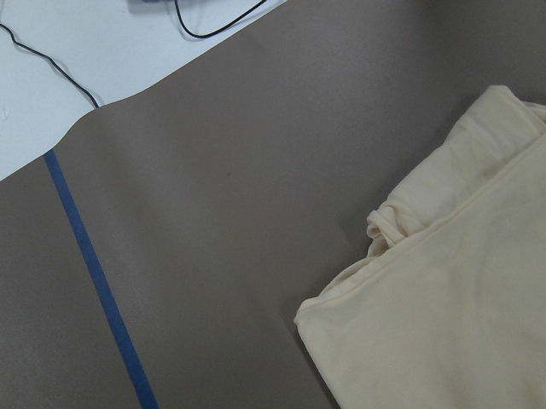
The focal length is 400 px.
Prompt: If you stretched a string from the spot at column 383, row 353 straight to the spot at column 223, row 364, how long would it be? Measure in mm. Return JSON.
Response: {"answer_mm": 99}

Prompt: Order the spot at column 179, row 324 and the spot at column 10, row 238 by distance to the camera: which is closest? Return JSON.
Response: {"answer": "spot at column 179, row 324"}

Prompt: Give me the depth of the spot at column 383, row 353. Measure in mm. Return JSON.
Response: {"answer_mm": 237}

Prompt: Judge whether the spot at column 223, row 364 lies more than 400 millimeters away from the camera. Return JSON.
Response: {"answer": false}

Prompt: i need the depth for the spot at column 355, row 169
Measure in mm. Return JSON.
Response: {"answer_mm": 283}

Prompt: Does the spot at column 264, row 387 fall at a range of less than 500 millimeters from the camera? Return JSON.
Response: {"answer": true}

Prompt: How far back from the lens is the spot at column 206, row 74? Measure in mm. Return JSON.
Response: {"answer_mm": 339}

